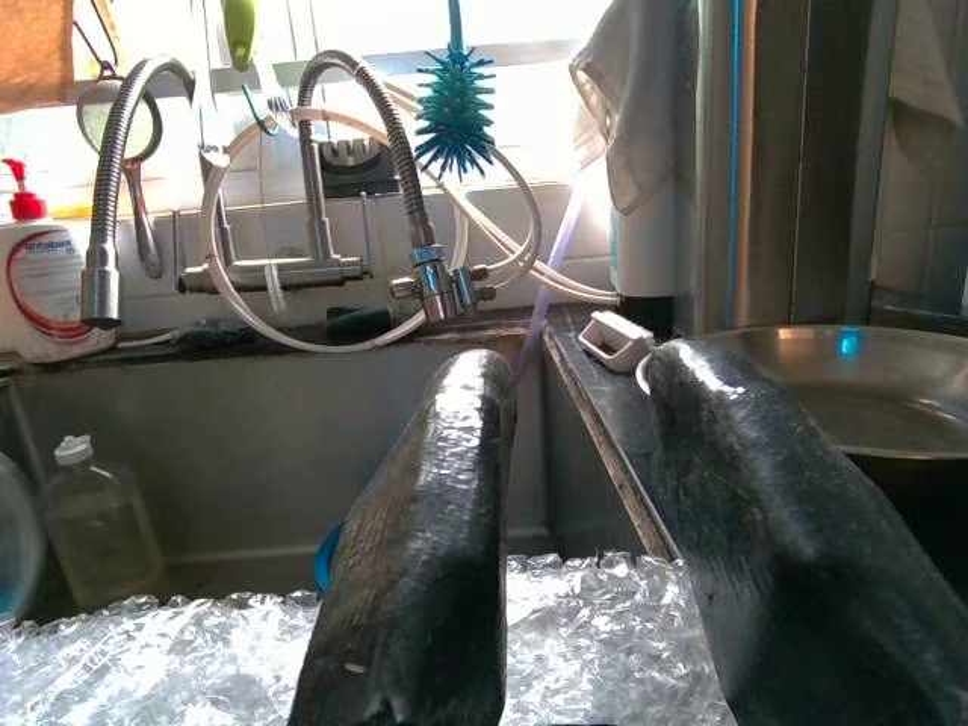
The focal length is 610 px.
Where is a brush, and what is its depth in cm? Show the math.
Pixel: (456, 109)
Edge pixels: (426, 87), (493, 90)
Size in the image = sqrt((493 - 426)^2 + (90 - 87)^2) = 67 px
Actual size ≈ 4.9 cm
Distance from the camera = focal length * actual size / size in the image = 610 * 4.9 / 67 = 44.6 cm
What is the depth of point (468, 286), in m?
0.419
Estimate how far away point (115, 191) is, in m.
0.403
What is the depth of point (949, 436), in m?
0.276
